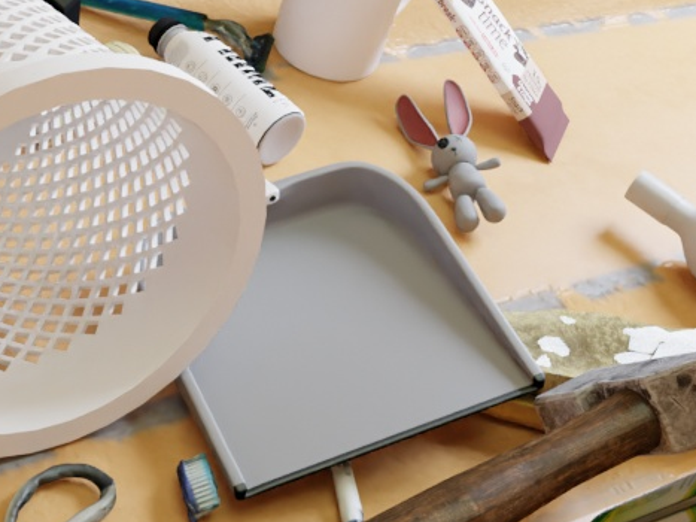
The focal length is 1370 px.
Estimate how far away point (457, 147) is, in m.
0.82
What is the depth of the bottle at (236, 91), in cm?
82.3
